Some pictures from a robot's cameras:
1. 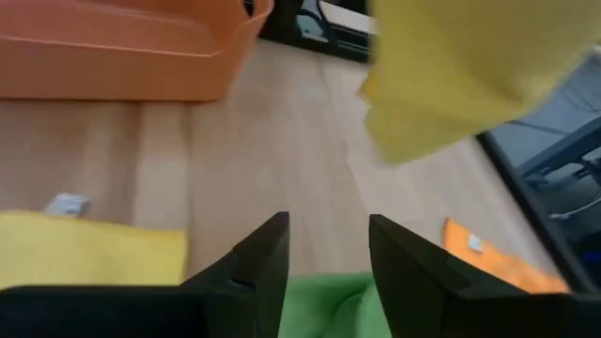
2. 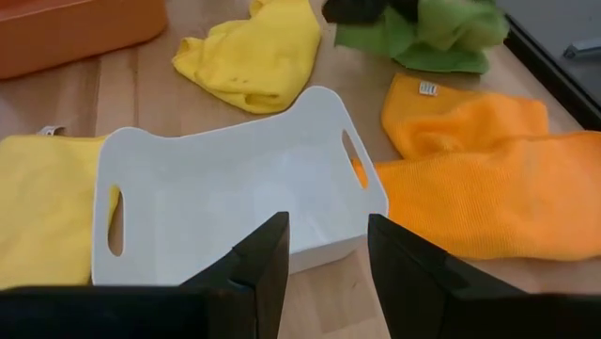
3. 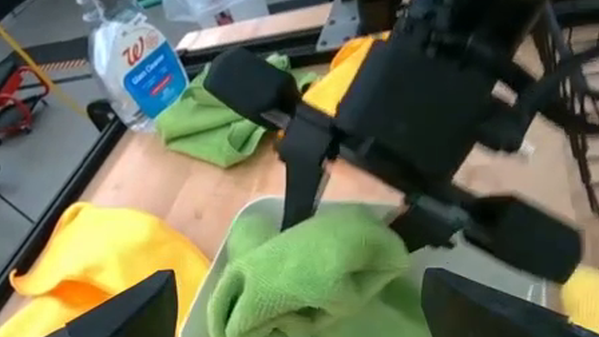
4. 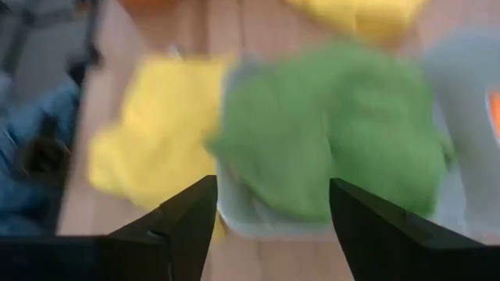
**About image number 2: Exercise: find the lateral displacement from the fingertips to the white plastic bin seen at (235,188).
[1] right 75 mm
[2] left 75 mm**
2

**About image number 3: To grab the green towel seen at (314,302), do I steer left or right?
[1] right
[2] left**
1

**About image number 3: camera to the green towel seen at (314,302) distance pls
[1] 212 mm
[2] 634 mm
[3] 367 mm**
1

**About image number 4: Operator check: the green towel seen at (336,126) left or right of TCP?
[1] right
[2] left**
1

